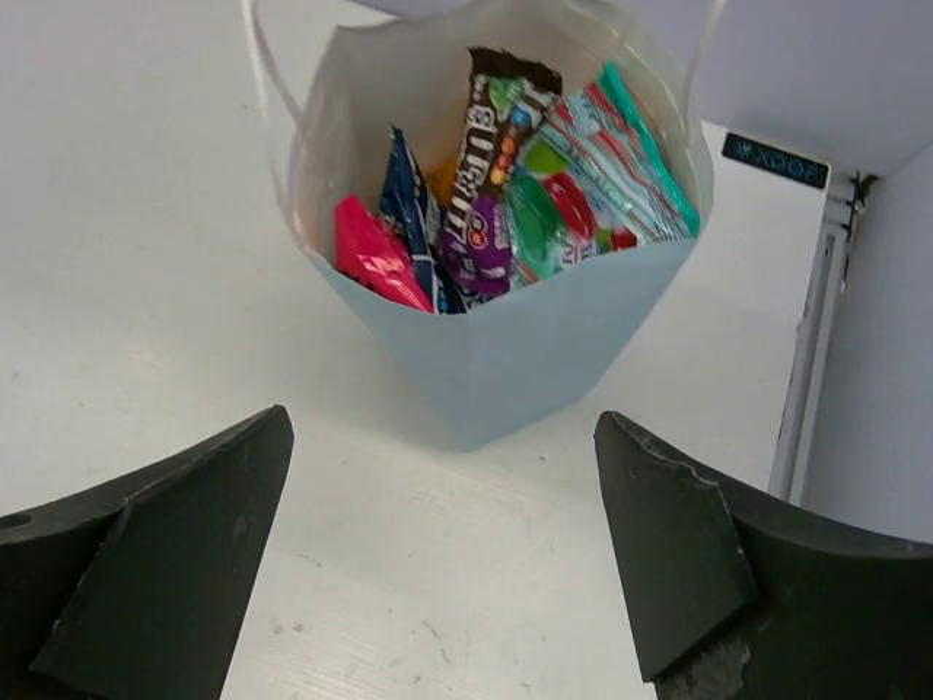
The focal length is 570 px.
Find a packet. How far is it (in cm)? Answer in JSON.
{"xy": [513, 91], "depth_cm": 28.1}
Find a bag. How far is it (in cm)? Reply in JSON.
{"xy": [497, 365], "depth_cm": 30.4}
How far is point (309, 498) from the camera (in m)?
0.472
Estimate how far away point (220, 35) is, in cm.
60.8
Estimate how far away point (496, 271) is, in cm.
32.3
